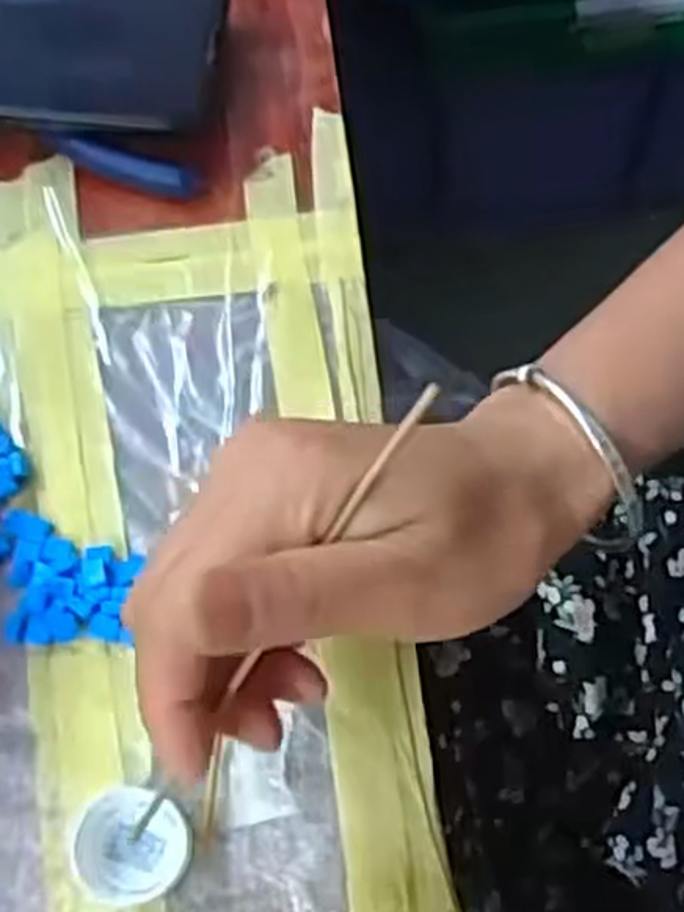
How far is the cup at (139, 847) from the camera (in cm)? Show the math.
Edge pixels: (130, 785), (130, 909)
True size ≈ 3.4 cm
Apparent size = 909 − 785 = 124 px
Focal length ≈ 1060 px
Depth = focal length × true size ÷ apparent size = 1060 × 3.4 ÷ 124 = 29.1 cm
